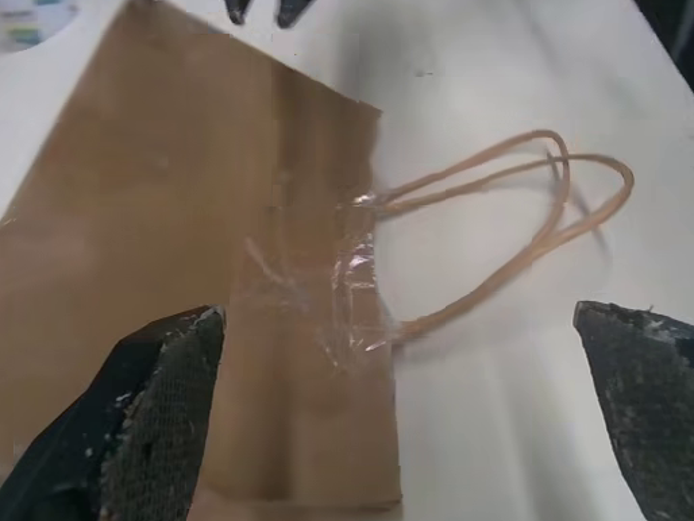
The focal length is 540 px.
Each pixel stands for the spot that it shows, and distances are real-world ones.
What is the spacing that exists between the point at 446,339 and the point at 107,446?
0.144 metres

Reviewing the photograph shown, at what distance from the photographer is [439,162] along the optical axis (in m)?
0.254

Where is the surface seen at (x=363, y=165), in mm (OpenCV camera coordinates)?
(8, -46, 259)

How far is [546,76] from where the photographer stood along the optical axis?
27.7 centimetres

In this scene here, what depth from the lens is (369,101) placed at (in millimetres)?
303

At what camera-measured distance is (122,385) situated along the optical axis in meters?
0.068

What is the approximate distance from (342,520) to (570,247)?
13.0 cm

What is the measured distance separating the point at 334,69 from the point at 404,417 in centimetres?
24.0

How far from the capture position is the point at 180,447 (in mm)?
77

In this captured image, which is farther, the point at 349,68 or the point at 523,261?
the point at 349,68

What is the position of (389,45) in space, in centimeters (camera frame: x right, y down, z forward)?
(2.7, -13.8, 34.2)

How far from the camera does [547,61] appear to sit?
0.286m

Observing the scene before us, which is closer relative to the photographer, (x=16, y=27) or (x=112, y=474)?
(x=112, y=474)

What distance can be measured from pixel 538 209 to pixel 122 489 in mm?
198

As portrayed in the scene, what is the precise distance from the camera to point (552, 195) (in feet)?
0.737

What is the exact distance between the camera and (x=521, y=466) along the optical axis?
157mm

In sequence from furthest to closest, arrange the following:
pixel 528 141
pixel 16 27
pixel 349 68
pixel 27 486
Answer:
pixel 16 27 → pixel 349 68 → pixel 528 141 → pixel 27 486

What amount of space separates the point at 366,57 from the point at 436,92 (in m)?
0.070

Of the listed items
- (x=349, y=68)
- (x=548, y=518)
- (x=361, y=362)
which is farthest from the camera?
(x=349, y=68)

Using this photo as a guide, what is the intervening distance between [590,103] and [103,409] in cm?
26.0

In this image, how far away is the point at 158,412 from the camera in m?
0.071

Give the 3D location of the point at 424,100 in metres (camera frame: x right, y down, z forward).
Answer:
(0.042, -0.087, 0.291)

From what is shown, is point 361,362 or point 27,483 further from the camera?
point 361,362
